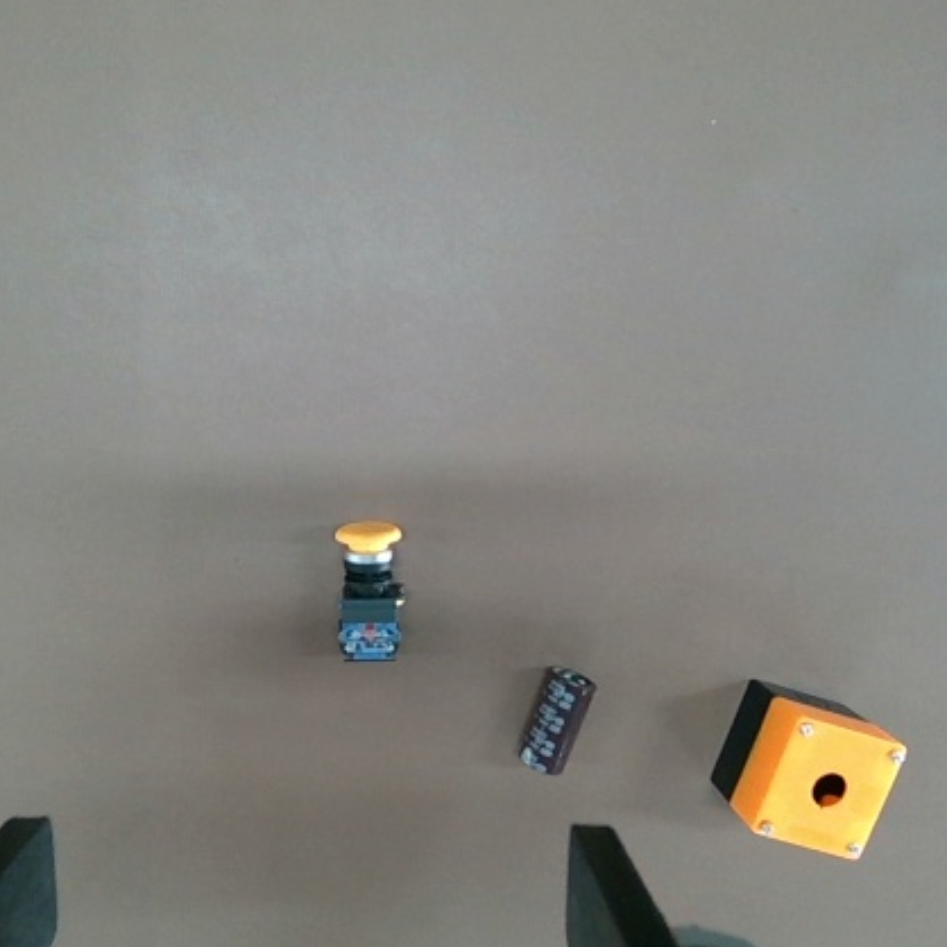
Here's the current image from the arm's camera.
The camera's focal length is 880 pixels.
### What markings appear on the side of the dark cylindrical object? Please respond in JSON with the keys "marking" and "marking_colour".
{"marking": "repeated printed characters", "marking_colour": "light blue"}

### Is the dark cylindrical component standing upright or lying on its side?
The dark cylindrical component is lying on its side.

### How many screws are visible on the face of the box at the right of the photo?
There are four screws visible on the face of the box.

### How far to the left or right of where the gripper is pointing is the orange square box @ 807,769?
Right by 10.5 in.

